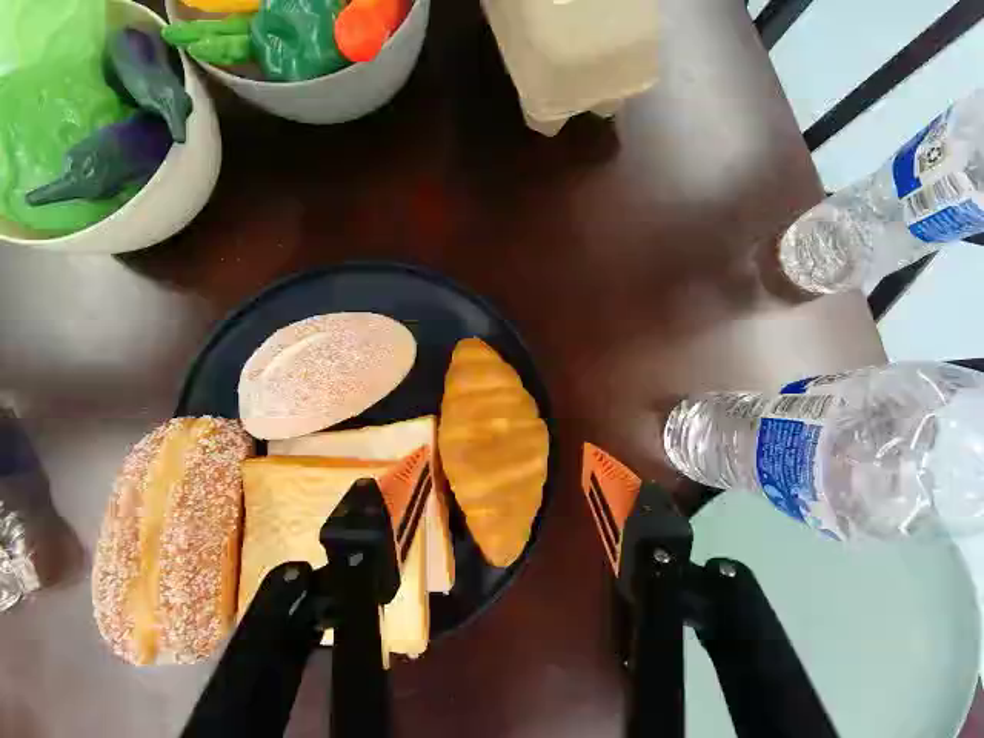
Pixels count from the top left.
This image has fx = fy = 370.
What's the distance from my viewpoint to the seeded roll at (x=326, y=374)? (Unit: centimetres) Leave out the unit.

21

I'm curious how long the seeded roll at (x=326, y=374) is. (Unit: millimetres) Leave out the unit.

105

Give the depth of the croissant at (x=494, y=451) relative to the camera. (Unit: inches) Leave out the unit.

8

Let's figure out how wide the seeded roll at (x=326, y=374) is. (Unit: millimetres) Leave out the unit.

62

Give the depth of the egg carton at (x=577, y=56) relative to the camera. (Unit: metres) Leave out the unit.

0.21

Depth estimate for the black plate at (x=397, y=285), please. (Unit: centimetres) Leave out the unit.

25

